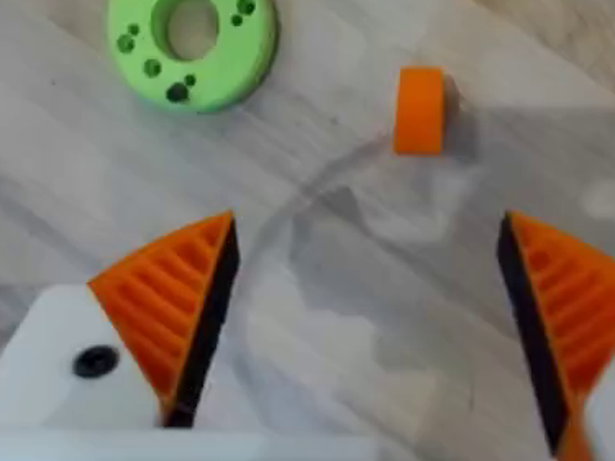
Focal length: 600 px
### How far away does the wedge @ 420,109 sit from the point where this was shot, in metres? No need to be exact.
0.26 metres

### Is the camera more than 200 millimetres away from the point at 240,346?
yes

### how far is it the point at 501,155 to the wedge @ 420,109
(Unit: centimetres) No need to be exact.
8 centimetres

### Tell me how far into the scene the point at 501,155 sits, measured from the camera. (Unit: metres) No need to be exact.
0.32 metres

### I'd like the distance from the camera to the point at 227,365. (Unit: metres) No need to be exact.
0.36 metres

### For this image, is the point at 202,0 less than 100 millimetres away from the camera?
no

